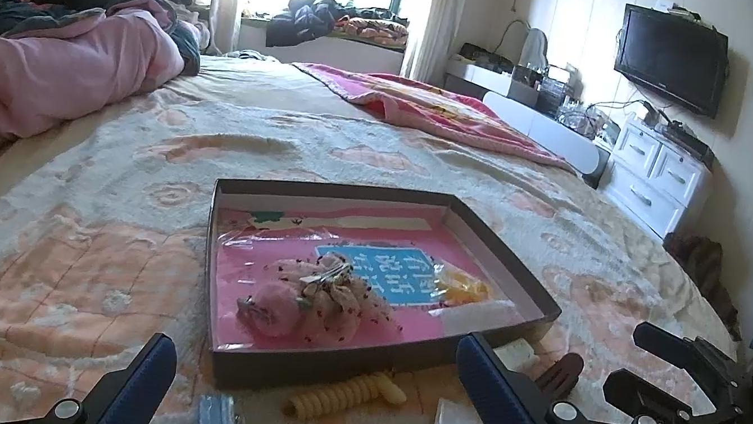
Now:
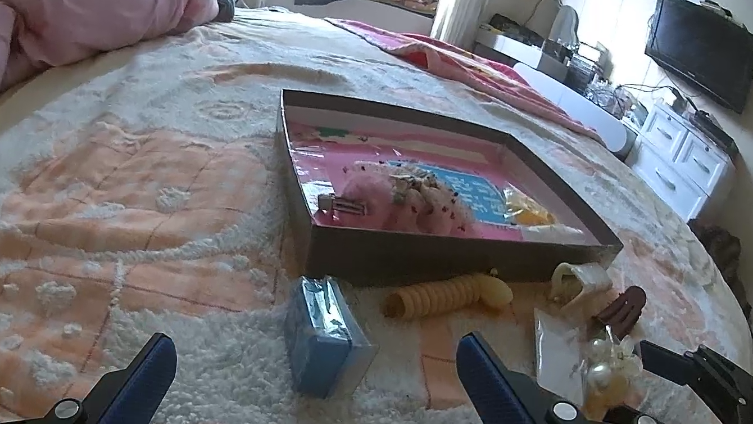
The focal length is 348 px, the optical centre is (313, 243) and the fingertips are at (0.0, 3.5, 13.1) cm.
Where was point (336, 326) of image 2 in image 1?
out of view
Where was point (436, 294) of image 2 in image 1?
[328, 398]
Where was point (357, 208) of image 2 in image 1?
[266, 317]
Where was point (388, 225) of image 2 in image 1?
[295, 331]
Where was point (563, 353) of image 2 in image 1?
out of view
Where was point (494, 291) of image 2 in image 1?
[390, 392]
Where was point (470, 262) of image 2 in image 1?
[372, 362]
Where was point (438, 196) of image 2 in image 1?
[347, 296]
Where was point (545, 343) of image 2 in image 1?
out of view
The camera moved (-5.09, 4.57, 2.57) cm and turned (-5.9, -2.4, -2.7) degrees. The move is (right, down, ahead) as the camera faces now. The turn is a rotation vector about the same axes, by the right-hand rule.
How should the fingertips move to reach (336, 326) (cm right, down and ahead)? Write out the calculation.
Same point in image 1: out of view, so can't triangulate
Estimated depth ≈ 12.3 cm
Right of the camera = (x − centre x) × depth ÷ focal length = (336 − 313) × 12.3 ÷ 348 = 0.8 cm
Down from the camera = (y − centre y) × depth ÷ focal length = (326 − 243) × 12.3 ÷ 348 = 2.9 cm
From the fingertips = (right, down, depth) − fingertips = (0.8, 2.9, 12.3) − (0.0, 3.5, 13.1) = (0.8, -0.6, -0.8) cm
Between the fingers? yes
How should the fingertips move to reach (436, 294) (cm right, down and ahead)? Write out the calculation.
Same point in image 1: (328, 398)
Lens distortion: small
Corrected for the turn = (328, 398) rotated by (5.9, 2.4, 2.7) degrees = (336, 358)
Shift in x = 336 − 436 = -100 px
Pixels from centre = 336 − 313 = 23 px
Depth = (focal length × move right − pixels from centre × move ahead) ÷ shift = (348 × (-5.09) − 23 × 2.57) ÷ (-100) = (-1771.32 − 59.11) ÷ (-100) = -1830.43 ÷ (-100) = 18.3 cm
Right of the camera ≈ 6.8 cm
Down from the camera ≈ 2.8 cm
From the fingertips = (right, down, depth) − fingertips = (6.8, 2.8, 18.3) − (0.0, 3.5, 13.1) = (6.8, -0.7, 5.2) cm
Between the fingers? no
